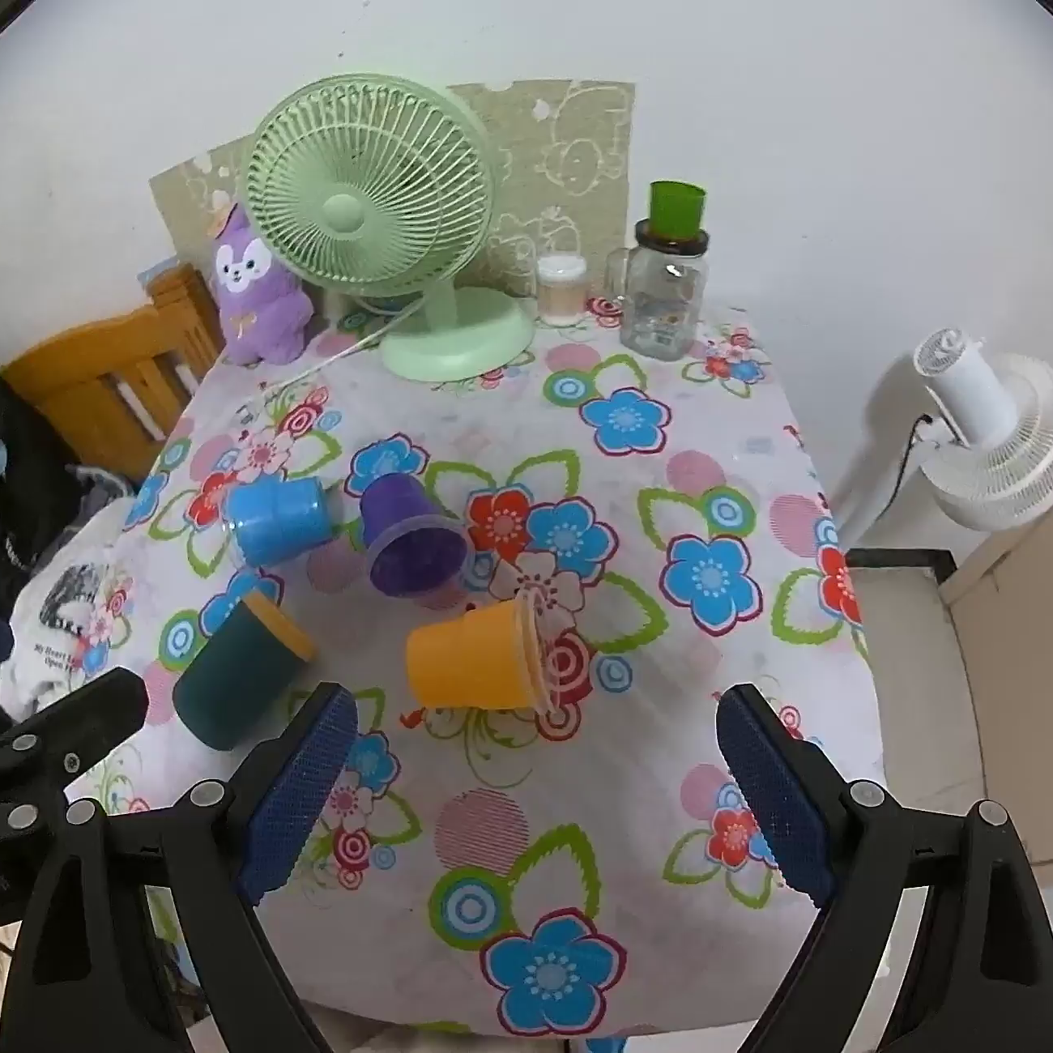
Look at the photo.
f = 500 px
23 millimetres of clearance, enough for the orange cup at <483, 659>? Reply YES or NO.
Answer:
NO
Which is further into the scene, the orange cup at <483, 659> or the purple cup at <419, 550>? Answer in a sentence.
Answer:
My answer is the purple cup.
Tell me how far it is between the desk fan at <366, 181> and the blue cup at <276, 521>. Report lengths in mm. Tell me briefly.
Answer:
Just about 263 millimetres.
